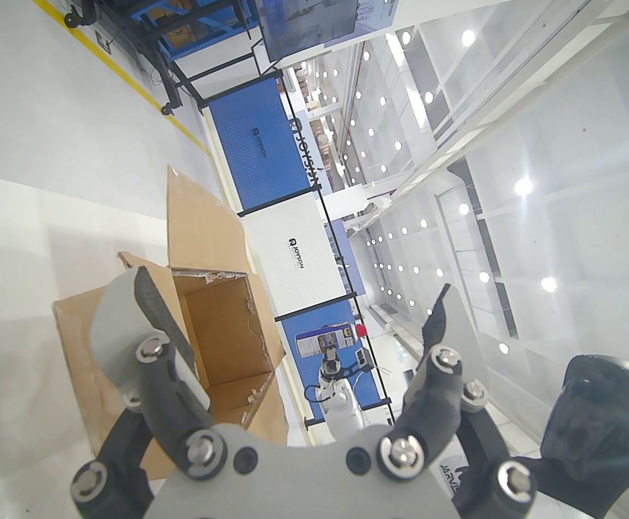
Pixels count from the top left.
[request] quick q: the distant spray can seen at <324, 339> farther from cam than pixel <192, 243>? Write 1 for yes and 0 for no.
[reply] 1
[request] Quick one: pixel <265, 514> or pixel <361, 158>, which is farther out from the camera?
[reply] pixel <361, 158>
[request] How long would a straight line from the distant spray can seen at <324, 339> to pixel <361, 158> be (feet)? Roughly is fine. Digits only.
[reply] 23
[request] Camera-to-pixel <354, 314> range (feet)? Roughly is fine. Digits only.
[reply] 11
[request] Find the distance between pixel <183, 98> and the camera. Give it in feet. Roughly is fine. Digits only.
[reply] 10
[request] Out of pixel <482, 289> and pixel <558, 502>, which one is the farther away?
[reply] pixel <482, 289>
